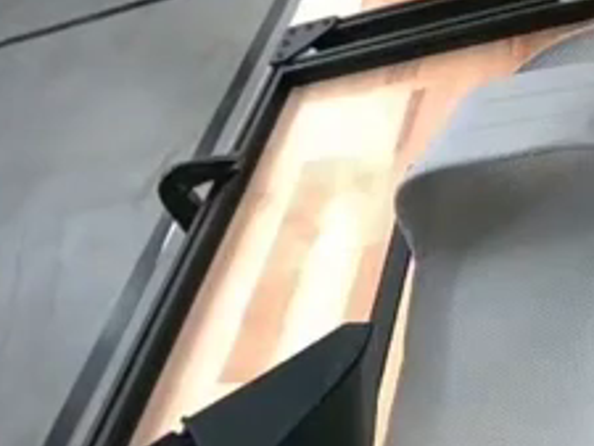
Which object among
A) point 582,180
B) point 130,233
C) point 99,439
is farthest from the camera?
point 130,233

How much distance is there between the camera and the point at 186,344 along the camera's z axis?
2.228 ft

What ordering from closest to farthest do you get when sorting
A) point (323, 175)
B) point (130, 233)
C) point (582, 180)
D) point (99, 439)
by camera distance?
point (582, 180) → point (99, 439) → point (323, 175) → point (130, 233)

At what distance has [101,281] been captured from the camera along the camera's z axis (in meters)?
2.540

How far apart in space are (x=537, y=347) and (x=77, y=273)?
2.428m

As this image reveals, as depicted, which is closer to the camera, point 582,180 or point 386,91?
point 582,180

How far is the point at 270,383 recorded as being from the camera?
88 millimetres

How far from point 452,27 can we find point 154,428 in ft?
1.416

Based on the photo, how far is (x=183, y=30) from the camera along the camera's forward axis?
11.445ft

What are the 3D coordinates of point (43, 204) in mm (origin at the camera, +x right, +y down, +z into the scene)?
(-790, -62, 3021)

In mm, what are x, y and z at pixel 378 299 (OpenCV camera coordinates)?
(59, 54, 606)

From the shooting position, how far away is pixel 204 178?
792 mm

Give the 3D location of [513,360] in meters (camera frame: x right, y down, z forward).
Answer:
(0.076, 0.048, 0.293)

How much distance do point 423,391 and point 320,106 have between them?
544mm

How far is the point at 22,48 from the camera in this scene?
413.3cm

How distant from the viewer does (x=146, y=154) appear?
2945 millimetres

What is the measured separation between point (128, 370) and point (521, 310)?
42.7 cm

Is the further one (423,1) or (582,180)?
(423,1)

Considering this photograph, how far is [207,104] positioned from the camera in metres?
2.995

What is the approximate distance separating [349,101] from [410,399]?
1.742ft

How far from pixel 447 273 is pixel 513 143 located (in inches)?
2.22

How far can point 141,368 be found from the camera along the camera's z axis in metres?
0.667

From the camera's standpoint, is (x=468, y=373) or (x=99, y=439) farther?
(x=99, y=439)
